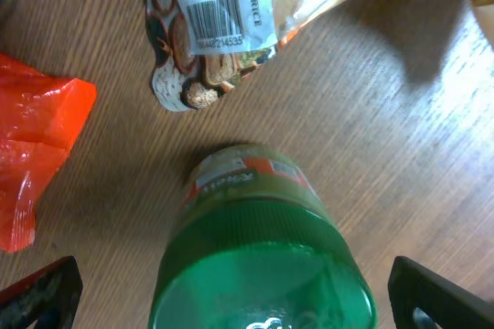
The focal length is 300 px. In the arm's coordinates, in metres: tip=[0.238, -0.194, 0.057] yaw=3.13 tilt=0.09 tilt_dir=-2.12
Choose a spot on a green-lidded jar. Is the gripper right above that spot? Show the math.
Green-lidded jar: at (260, 272)
Spot straight below the gripper: (237, 272)
Gap right in the image ≈ 0.006 m
Gap up in the image ≈ 0.013 m
Image right, in the arm's axes = (cos(yaw), sin(yaw)) = (cos(3.13), sin(3.13)) = (-1.000, 0.012)
Image up, in the arm's axes = (-sin(yaw), cos(yaw)) = (-0.012, -1.000)
Move = gap right × image right + gap up × image up = 0.006 × (-1.000, 0.012) + 0.013 × (-0.012, -1.000) = (-0.006, -0.013) m
Target = tip + move = (0.238, -0.194) + (-0.006, -0.013) = (0.232, -0.207) m
Distance to move = √((-0.006)² + (-0.013)²) = 0.014 m
Lined up (within 0.02 m)? 0.014 < 0.02, so yes
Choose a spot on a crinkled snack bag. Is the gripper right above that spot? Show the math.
Crinkled snack bag: at (17, 110)
Spot straight below the gripper: (237, 272)
Gap right in the image ≈ -0.087 m
Gap up in the image ≈ 0.044 m
Image right, in the arm's axes = (cos(yaw), sin(yaw)) = (cos(3.13), sin(3.13)) = (-1.000, 0.012)
Image up, in the arm's axes = (-sin(yaw), cos(yaw)) = (-0.012, -1.000)
Move = gap right × image right + gap up × image up = -0.087 × (-1.000, 0.012) + 0.044 × (-0.012, -1.000) = (0.086, -0.045) m
Target = tip + move = (0.238, -0.194) + (0.086, -0.045) = (0.324, -0.239) m
Distance to move = √(0.086² + (-0.045)²) = 0.097 m
Lined up (within 0.02 m)? 0.097 ≥ 0.02, so no
